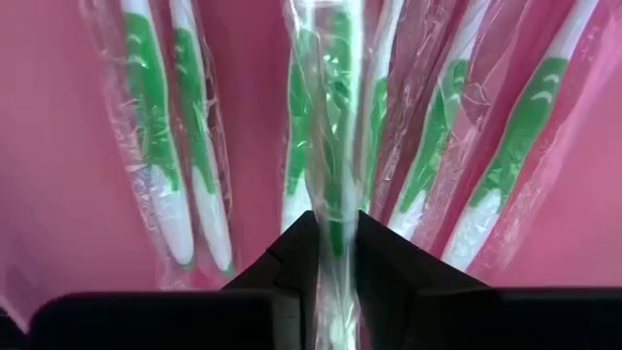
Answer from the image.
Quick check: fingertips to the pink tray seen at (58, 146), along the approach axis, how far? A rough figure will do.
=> About 2 cm along the axis.
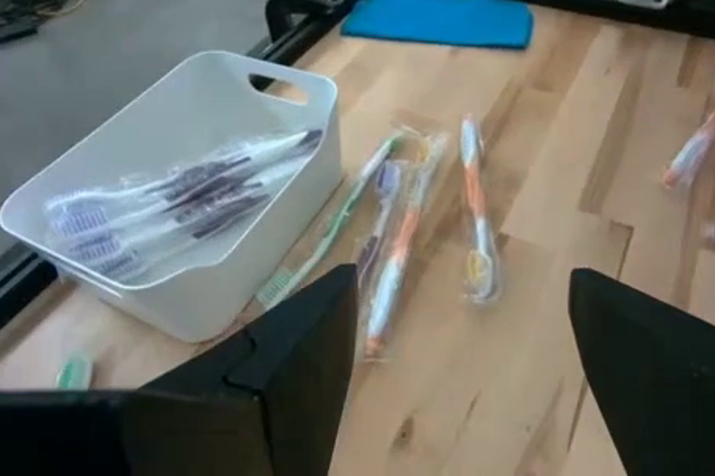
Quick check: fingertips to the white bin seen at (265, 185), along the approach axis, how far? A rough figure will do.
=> About 25 cm along the axis.
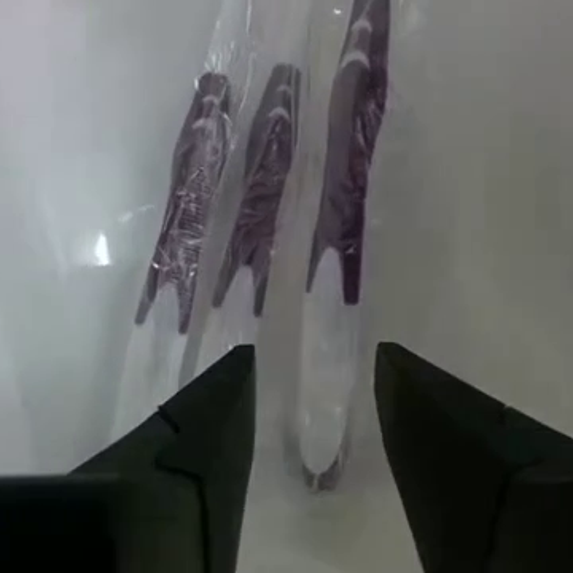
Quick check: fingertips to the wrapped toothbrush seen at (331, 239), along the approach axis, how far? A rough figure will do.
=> About 2 cm along the axis.
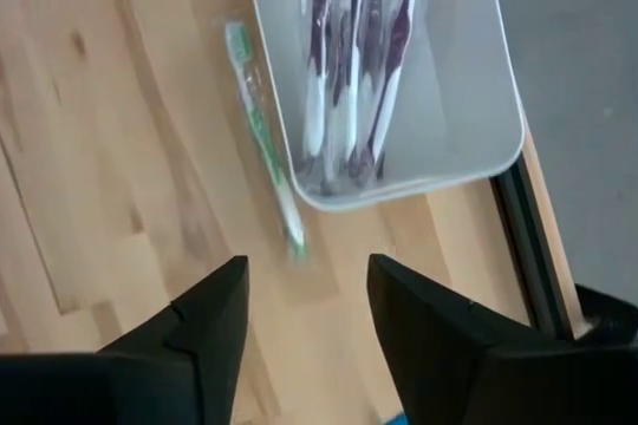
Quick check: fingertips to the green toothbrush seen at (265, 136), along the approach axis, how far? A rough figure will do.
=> About 20 cm along the axis.
